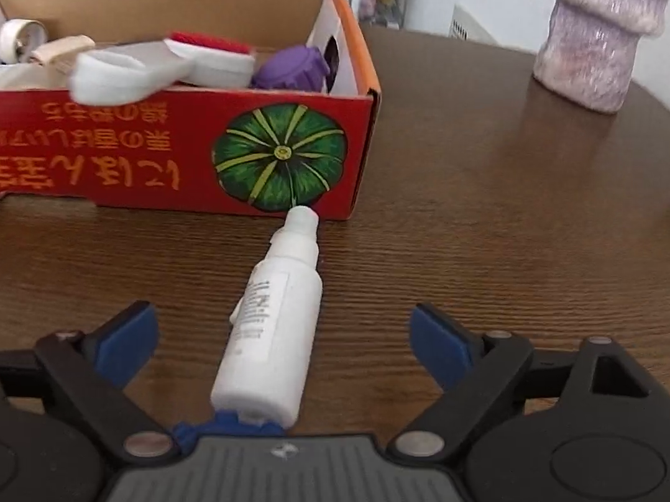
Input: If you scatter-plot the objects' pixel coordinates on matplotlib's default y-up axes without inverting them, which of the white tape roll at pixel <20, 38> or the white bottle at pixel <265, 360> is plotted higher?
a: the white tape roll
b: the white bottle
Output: b
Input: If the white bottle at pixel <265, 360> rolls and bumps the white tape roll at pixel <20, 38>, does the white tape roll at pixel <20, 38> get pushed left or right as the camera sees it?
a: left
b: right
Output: a
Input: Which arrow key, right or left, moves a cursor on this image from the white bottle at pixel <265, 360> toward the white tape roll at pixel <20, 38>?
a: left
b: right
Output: a
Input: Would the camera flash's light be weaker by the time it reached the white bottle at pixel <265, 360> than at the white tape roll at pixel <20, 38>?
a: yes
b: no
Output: b
